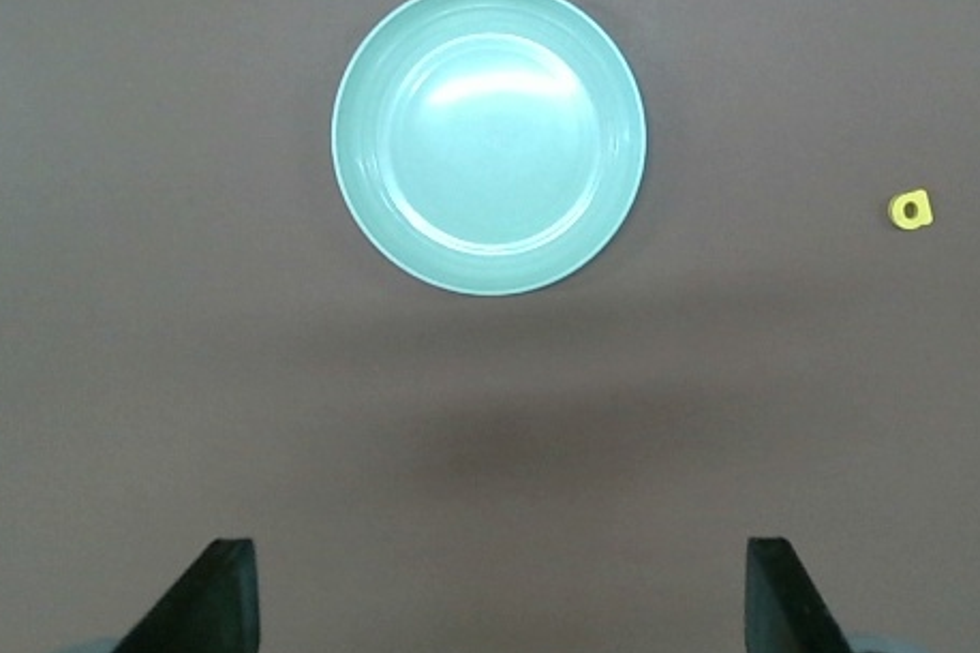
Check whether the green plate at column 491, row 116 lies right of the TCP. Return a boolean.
False
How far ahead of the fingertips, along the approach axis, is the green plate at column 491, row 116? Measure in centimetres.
It's 38.6 cm.
